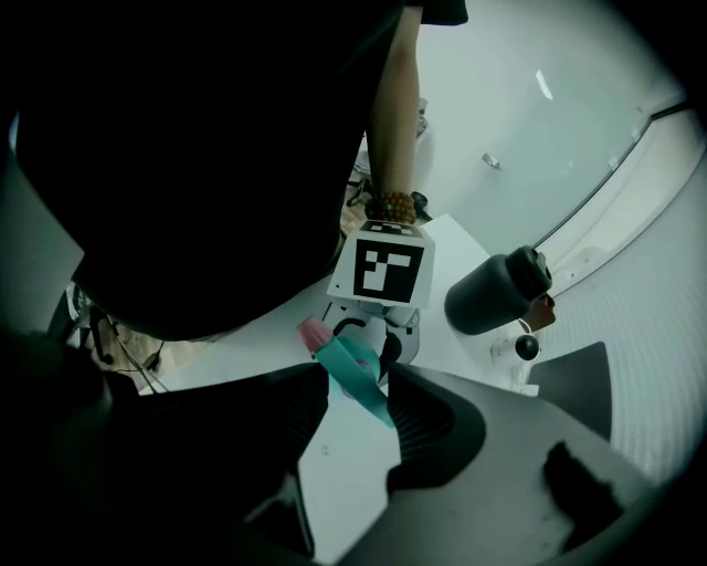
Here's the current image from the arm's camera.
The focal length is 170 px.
- Is the spot at pixel 476,321 further away from the camera than the spot at pixel 348,323? (Y/N)
= Y
- How much distance lies between the spot at pixel 348,323 and the spot at pixel 455,152, point to point? Answer in cm. Digits only.
= 174.3
- Do you think the spot at pixel 435,142 or the spot at pixel 444,304 is closer to the camera?
= spot at pixel 444,304
- Which is closer: the spot at pixel 446,362, the spot at pixel 415,299?
= spot at pixel 415,299
- What is the true 3D distance from the spot at pixel 476,321 to the spot at pixel 435,142? Answer in cm. Digits only.
= 169.9
